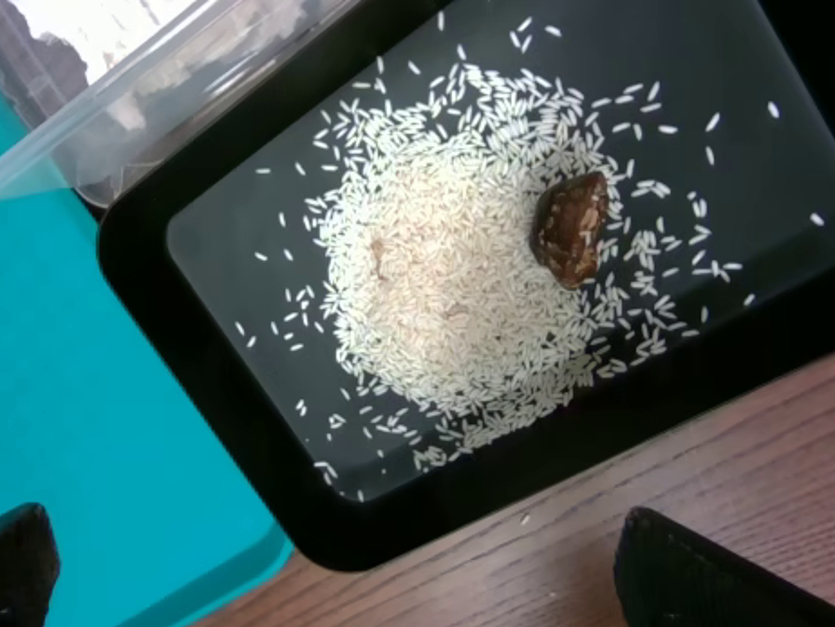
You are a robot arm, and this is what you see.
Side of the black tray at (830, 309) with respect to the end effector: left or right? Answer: Right.
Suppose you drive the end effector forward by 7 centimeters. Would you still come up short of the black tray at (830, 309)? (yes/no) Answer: yes
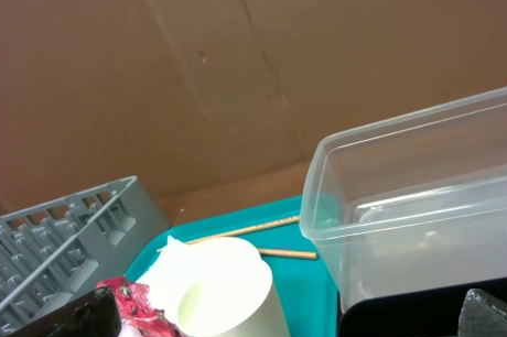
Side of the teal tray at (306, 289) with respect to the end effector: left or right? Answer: Right.
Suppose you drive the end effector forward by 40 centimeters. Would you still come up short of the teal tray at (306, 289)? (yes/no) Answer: no
